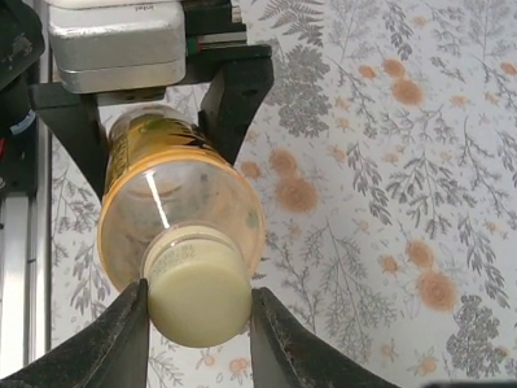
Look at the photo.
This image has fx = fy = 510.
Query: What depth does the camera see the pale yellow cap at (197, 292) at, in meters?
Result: 0.140 m
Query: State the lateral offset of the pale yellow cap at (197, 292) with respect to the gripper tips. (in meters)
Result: 0.001 m to the left
